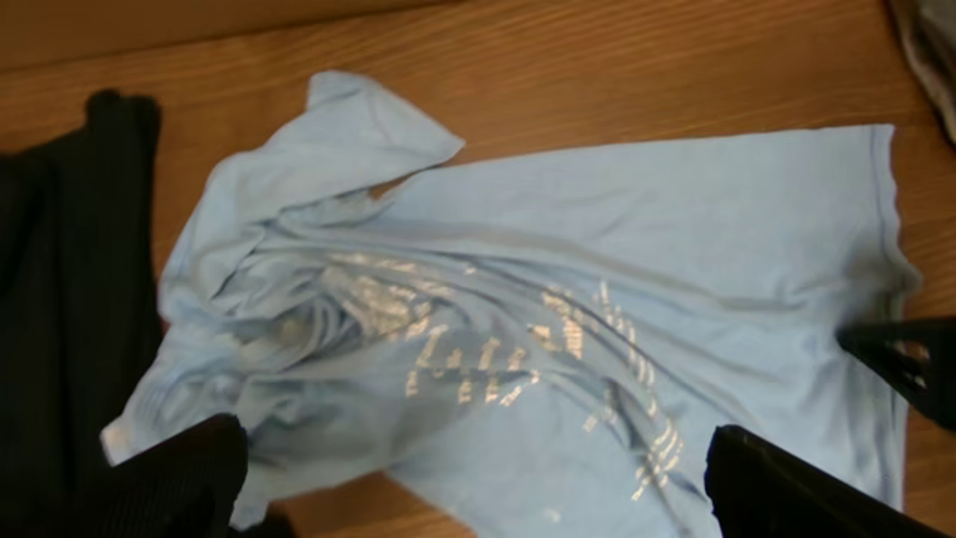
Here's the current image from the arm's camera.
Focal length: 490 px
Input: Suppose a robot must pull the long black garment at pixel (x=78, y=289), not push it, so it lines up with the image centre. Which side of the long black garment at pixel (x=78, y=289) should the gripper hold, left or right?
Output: right
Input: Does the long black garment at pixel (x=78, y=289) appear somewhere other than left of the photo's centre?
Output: no
